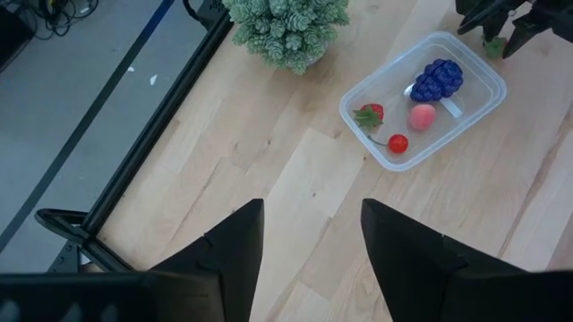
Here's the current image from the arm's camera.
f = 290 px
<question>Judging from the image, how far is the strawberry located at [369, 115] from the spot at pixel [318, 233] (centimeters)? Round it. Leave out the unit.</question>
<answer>17</answer>
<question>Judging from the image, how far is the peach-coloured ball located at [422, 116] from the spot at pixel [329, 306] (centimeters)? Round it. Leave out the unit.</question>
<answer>27</answer>
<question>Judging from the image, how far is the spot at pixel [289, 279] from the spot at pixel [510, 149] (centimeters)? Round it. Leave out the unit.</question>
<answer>33</answer>
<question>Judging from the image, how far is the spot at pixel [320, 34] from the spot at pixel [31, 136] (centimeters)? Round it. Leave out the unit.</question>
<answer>199</answer>
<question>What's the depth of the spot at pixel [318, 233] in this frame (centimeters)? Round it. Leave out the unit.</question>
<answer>39</answer>
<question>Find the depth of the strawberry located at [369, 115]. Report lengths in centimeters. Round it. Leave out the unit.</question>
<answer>38</answer>
